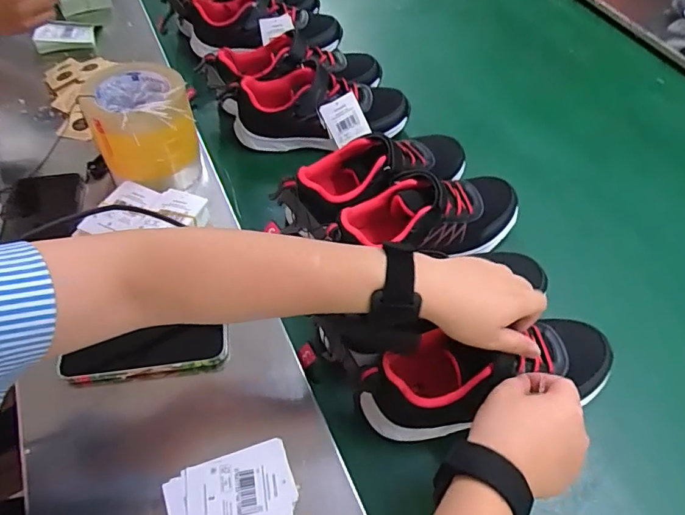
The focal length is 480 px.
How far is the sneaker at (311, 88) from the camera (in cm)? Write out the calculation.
Opposite edges: (223, 107), (408, 100)
Actual span across the view ≈ 25.2 cm
Apparent span = √((408 - 223)² + (107 - 100)²) = 185 px
Depth = focal length · actual span / apparent span = 480 · 25.2 / 185 = 65.4 cm
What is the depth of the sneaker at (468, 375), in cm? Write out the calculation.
Opposite edges: (357, 400), (609, 342)
Actual span across the view ≈ 23.3 cm
Apparent span = √((609 - 357)² + (400 - 342)²) = 259 px
Depth = focal length · actual span / apparent span = 480 · 23.3 / 259 = 43.2 cm
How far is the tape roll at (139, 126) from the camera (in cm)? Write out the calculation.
Opposite edges: (153, 62), (153, 189)
Actual span across the view ≈ 14.5 cm
Apparent span = 189 - 62 = 127 px
Depth = focal length · actual span / apparent span = 480 · 14.5 / 127 = 54.8 cm
